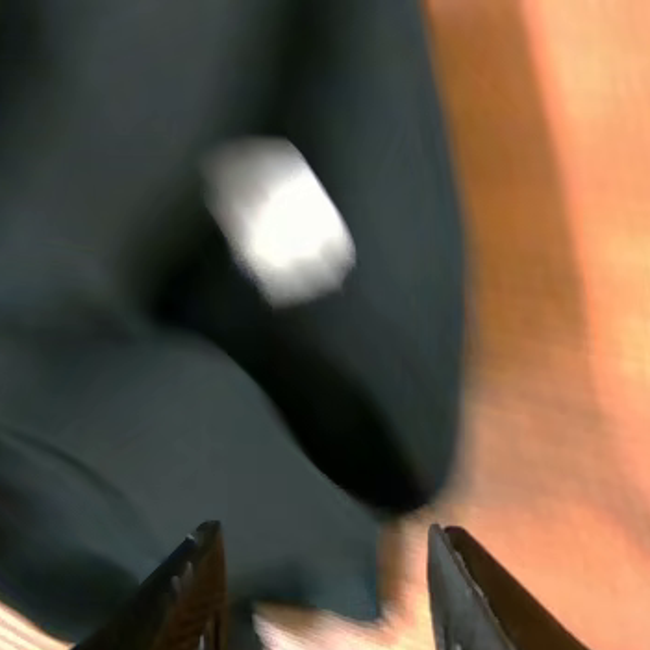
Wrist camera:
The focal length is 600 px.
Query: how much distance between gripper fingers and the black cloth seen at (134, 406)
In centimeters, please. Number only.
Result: 14.5
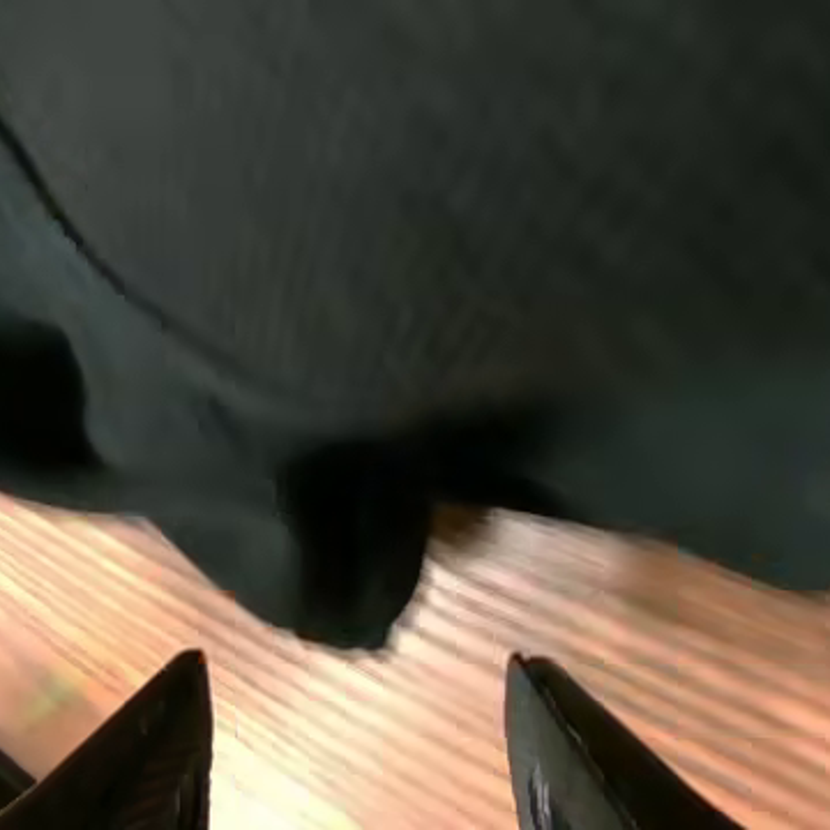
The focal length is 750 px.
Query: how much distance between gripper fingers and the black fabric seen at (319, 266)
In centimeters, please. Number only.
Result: 5.5
